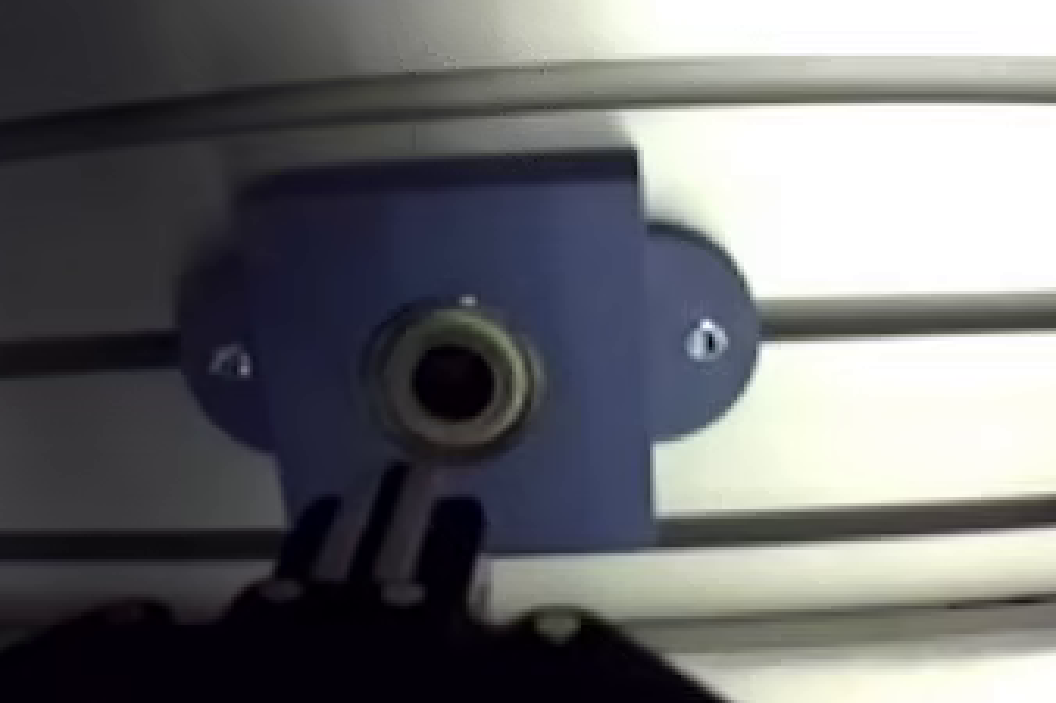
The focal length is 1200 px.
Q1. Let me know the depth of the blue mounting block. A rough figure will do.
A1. 22 centimetres

